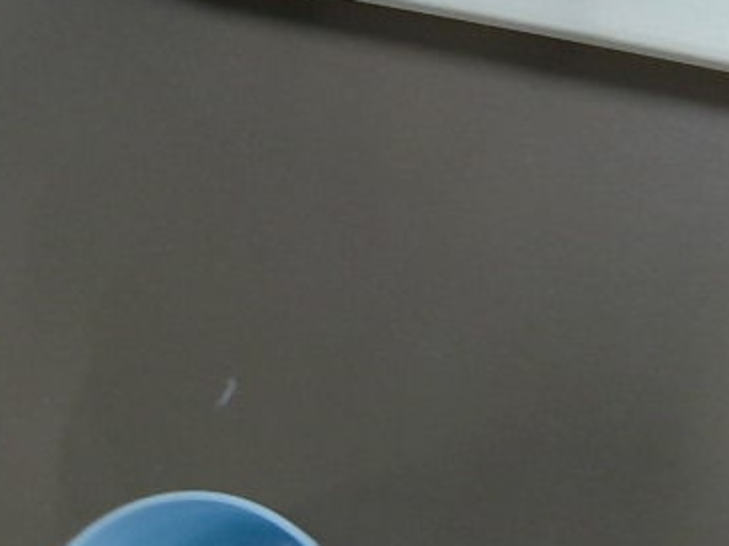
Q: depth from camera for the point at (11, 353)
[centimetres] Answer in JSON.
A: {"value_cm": 30.1}
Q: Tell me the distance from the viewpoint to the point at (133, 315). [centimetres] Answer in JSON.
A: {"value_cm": 30.0}
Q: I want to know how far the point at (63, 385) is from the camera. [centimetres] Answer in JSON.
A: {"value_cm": 29.7}
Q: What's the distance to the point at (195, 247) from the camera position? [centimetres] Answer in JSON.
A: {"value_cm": 30.4}
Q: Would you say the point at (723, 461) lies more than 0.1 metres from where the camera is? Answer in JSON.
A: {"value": true}
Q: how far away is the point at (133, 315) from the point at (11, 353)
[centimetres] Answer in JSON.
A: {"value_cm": 4.2}
